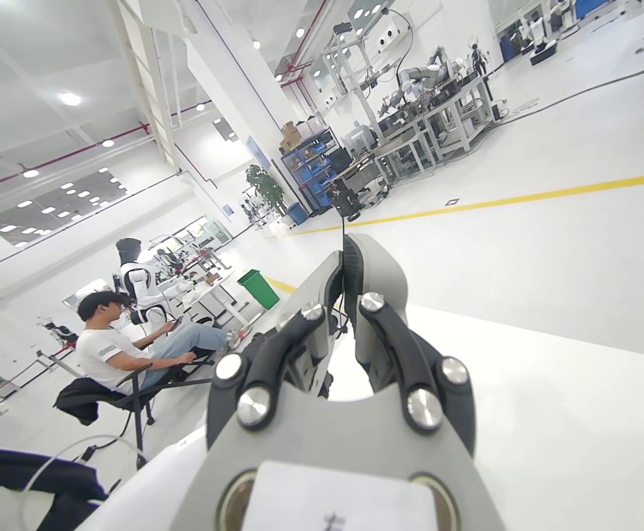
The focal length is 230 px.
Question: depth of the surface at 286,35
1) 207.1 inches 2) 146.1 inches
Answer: 1)

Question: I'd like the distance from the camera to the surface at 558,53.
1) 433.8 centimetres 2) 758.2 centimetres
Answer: 1)

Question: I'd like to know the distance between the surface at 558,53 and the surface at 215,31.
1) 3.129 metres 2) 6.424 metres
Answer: 2)

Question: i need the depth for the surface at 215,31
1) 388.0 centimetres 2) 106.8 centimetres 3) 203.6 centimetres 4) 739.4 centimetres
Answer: 1)

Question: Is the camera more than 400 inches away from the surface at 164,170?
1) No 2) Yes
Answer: 1)

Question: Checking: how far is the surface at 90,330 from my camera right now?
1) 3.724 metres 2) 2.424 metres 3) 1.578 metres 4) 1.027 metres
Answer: 3)

